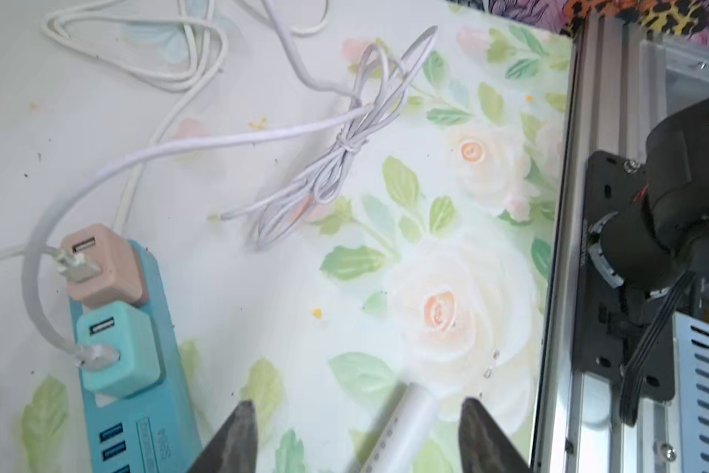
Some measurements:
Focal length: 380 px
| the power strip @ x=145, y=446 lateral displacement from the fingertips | left by 12.6 centimeters |
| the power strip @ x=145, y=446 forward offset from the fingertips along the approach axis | 7.7 centimeters |
